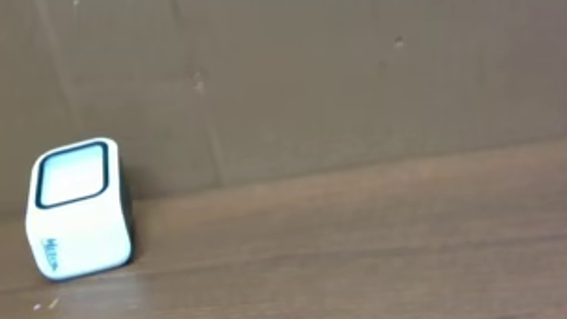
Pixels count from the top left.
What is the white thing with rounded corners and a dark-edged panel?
It looks like a small white plastic case or device with a dark-framed square panel and some blue lettering.
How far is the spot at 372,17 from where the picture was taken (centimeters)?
57.5 centimetres
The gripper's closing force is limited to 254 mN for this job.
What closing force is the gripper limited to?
The gripper's closing force is limited to 254 mN.
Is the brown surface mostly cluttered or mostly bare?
Mostly bare
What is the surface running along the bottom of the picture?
It is a brown surface that looks like wood.
